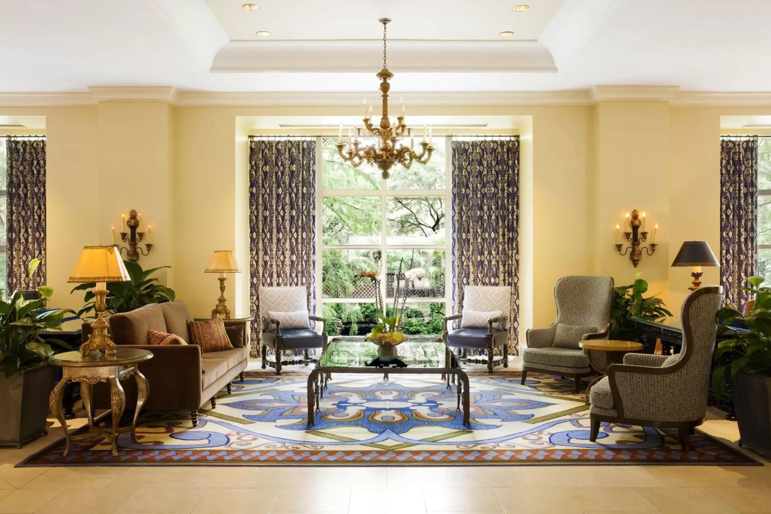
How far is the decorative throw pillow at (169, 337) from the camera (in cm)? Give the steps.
Endpoints: (147, 341), (185, 341)
Real size ≈ 30.5 cm
Apparent size = 185 - 147 = 38 px
Focal length ≈ 630 px
Distance = focal length × real size / apparent size = 630 × 30.5 / 38 = 505.7 cm
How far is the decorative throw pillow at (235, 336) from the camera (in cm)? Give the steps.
Endpoints: (235, 324), (235, 348)
Real size ≈ 24.7 cm
Apparent size = 348 - 324 = 24 px
Distance = focal length × real size / apparent size = 630 × 24.7 / 24 = 648.4 cm
